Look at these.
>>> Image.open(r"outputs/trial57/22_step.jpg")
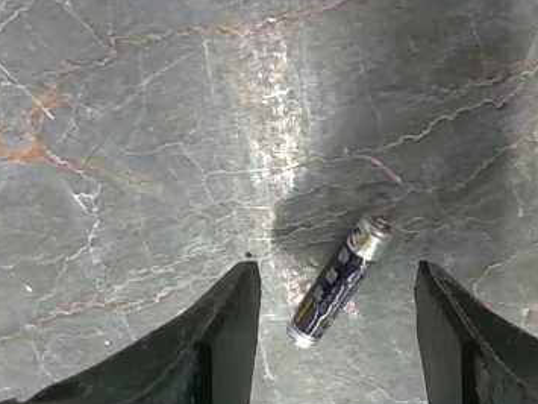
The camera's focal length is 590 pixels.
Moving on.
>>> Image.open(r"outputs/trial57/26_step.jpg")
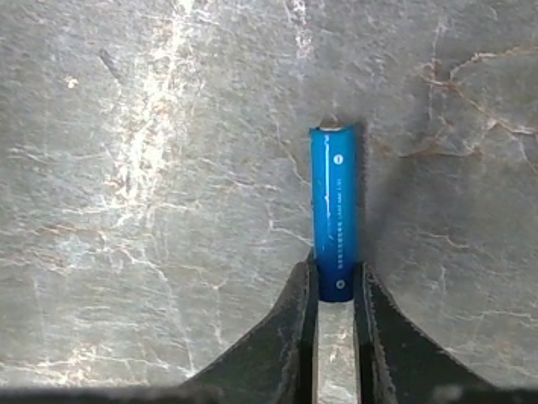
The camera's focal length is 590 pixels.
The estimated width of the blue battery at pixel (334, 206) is 1.1 centimeters.
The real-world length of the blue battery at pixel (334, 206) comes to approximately 4.2 centimeters.
